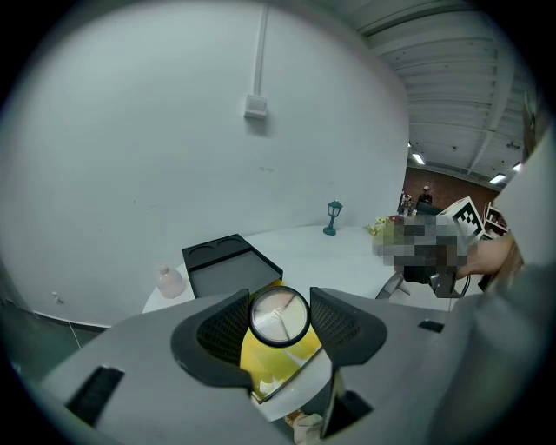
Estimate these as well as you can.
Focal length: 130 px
In this photo, of the small round compact at 280,316 and pixel 227,189, the one closer to the camera is the small round compact at 280,316.
The direct distance between the black tray at 228,265 and the small round compact at 280,316 works out to 292 millimeters.
Checking pixel 304,231 against the black tray at 228,265, the farther from the camera turns out to be pixel 304,231.
With pixel 236,271 set to zero depth, pixel 295,238 sits at 318 millimeters.
Pixel 309,173 is at a depth of 681 millimeters.
As the crow flies, pixel 227,189 to pixel 309,173 is 441 millimeters.
The distance from the camera to pixel 282,150 is 573 millimeters.
Taking depth into account, pixel 282,150 and pixel 295,238 are 434 millimeters apart.
